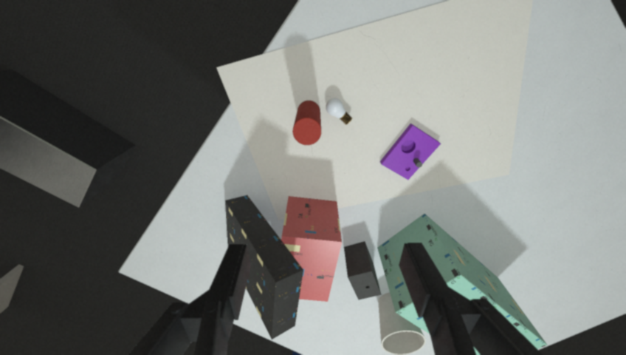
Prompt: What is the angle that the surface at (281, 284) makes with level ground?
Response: Approximately 34°

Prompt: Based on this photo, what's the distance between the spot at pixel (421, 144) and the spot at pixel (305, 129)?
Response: Approximately 18.7 cm

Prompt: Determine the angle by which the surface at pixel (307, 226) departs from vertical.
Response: Approximately 0°

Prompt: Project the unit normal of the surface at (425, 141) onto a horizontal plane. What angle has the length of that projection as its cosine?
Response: Approximately 90°

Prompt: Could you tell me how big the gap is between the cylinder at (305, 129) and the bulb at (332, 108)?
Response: Approximately 0.8 cm

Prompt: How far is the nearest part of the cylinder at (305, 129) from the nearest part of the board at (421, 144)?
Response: Approximately 11.7 cm

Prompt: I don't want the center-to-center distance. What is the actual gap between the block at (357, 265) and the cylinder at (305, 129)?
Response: Approximately 24.9 cm

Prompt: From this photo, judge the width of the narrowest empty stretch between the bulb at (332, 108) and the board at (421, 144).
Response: Approximately 7.9 cm

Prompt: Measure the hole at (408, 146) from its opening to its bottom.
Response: Approximately 1.0 cm

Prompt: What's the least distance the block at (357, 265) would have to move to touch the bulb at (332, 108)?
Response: Approximately 23.6 cm

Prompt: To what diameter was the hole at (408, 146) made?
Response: Approximately 2.1 cm

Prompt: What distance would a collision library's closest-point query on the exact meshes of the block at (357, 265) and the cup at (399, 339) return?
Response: Approximately 8.7 cm

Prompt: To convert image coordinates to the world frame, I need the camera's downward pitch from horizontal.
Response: Approximately 60°

